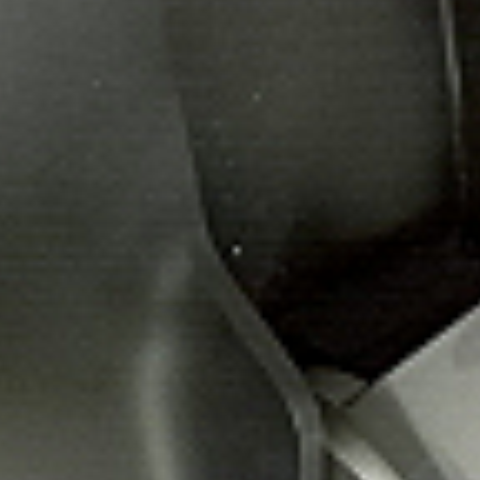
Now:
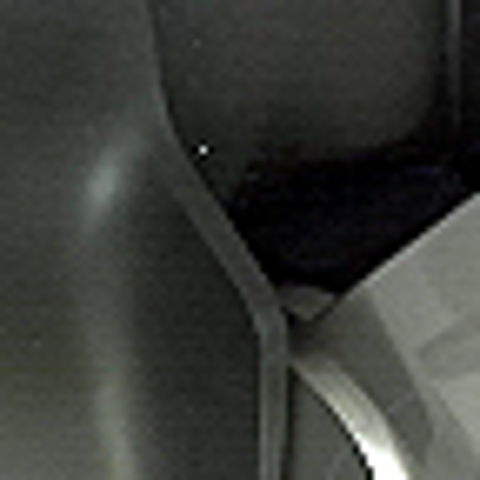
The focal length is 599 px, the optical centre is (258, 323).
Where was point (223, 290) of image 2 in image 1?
[262, 386]
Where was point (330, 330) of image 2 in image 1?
[359, 415]
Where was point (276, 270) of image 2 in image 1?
[304, 354]
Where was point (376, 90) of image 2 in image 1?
[390, 180]
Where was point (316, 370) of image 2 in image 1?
[348, 449]
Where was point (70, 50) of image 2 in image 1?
[128, 195]
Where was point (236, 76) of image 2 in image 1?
[264, 186]
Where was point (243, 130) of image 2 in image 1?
[272, 230]
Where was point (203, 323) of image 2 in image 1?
[246, 414]
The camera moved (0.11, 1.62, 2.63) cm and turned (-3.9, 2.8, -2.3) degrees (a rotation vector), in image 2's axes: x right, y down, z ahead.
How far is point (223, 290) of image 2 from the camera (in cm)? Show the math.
In image 1: (262, 386)
Lens distortion: small
Corrected for the turn = (262, 386) rotated by (3.9, -2.8, 2.3) degrees = (231, 345)
Parallax in y = 345 - 290 = 55 px
Pixels from centre = 345 - 323 = 22 px
Depth = (focal length × move down - pixels from centre × move ahead) / parallax = (599 × 1.62 - 22 × 2.63) / 55 = (970.38 - 57.86) / 55 = 912.52 / 55 = 16.6 cm
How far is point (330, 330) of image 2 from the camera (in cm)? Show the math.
In image 1: (359, 415)
Lens distortion: small
Corrected for the turn = (359, 415) rotated by (3.9, -2.8, 2.3) degrees = (326, 376)
Parallax in y = 376 - 330 = 46 px
Pixels from centre = 376 - 323 = 53 px
Depth = (focal length × move down - pixels from centre × move ahead) / parallax = (599 × 1.62 - 53 × 2.63) / 46 = (970.38 - 139.39) / 46 = 830.99 / 46 = 18.1 cm
